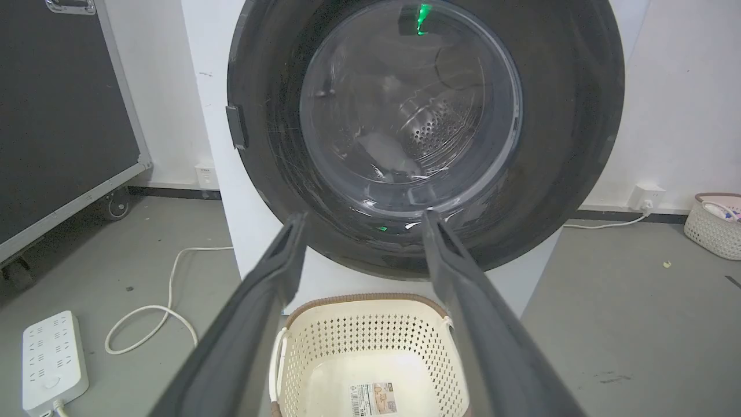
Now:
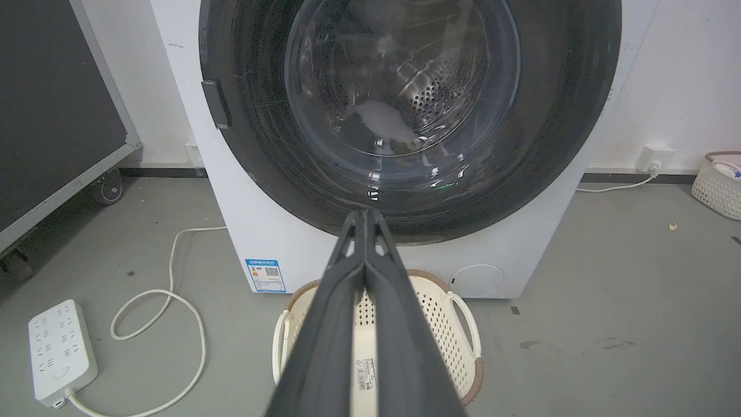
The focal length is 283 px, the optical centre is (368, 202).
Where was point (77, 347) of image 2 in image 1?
[70, 358]
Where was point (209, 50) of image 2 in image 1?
[236, 81]
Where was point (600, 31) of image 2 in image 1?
[579, 78]
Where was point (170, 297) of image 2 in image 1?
[167, 314]
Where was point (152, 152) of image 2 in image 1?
[161, 172]
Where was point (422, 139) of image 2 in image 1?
[422, 169]
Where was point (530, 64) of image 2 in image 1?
[519, 104]
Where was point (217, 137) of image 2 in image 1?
[234, 157]
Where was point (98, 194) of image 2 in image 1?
[105, 209]
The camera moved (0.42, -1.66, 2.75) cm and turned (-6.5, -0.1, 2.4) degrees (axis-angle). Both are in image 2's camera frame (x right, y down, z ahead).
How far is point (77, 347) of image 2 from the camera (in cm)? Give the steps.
Same point in image 1: (70, 358)
Lens distortion: too large to triangulate
Estimated depth: about 54.7 cm
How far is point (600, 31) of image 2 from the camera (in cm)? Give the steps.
Same point in image 1: (579, 78)
Lens distortion: too large to triangulate
Estimated depth: about 28.0 cm
